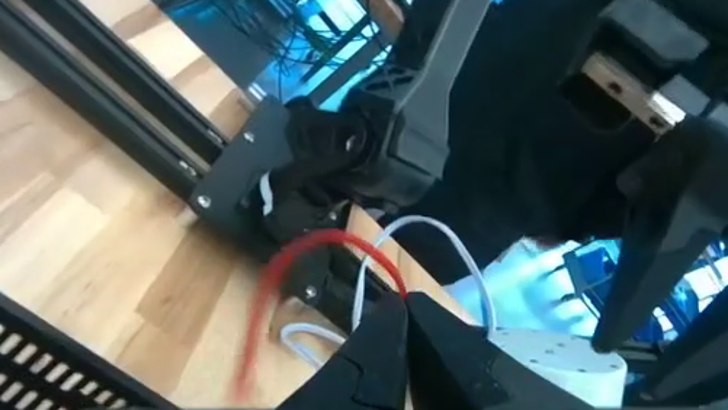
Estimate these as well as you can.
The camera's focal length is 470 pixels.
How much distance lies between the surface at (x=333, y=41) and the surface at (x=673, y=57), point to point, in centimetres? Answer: 247.8
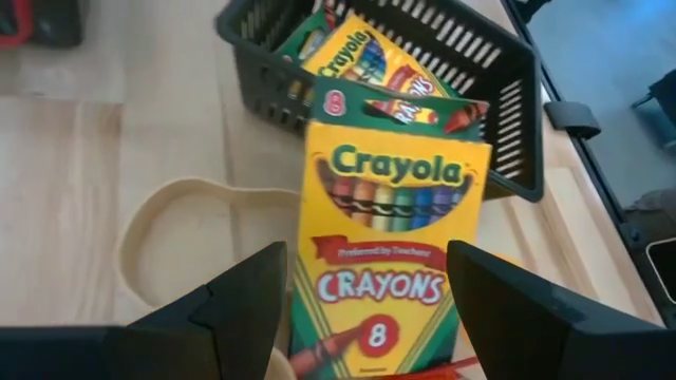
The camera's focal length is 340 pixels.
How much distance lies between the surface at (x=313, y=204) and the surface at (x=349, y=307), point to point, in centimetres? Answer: 4.1
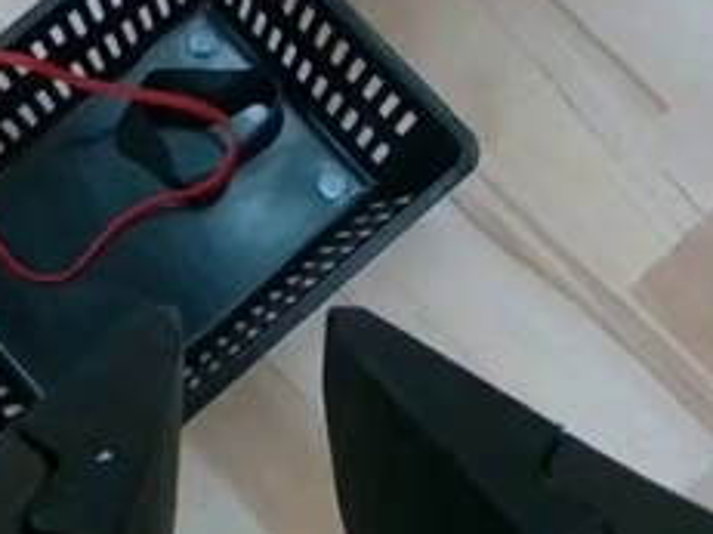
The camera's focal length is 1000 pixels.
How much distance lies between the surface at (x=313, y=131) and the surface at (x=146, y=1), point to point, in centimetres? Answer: 6.7
